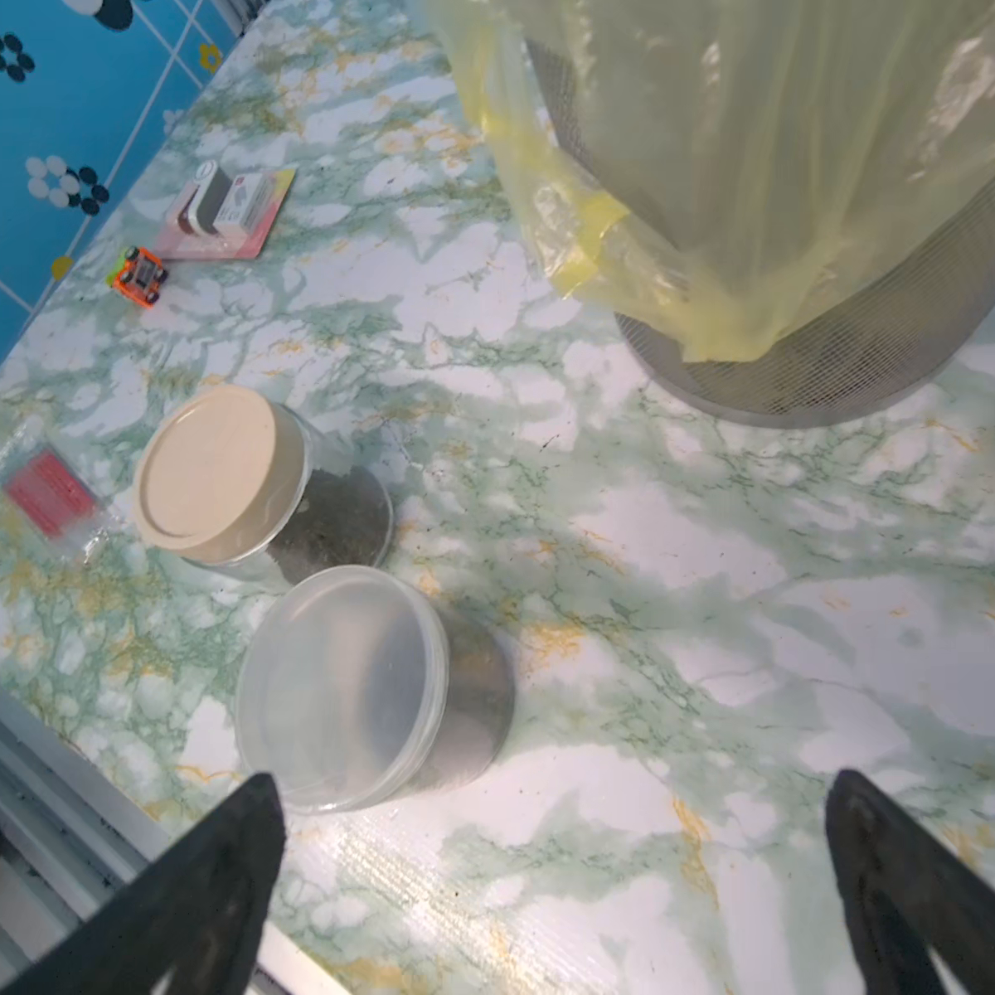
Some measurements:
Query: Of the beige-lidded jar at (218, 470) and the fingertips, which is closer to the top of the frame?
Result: The beige-lidded jar at (218, 470).
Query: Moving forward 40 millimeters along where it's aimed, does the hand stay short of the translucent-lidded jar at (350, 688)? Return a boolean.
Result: True
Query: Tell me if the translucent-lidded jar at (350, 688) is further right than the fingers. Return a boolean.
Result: False
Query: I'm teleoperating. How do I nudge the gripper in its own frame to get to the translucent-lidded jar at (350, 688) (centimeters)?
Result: Left 7.3 centimeters, down 7.1 centimeters and forward 9.5 centimeters.
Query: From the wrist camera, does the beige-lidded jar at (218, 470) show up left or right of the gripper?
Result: Left.
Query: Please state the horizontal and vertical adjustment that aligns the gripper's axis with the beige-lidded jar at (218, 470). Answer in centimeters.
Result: Left 15.1 centimeters and down 2.1 centimeters.
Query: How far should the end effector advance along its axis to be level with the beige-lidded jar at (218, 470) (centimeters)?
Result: 17.1 centimeters.
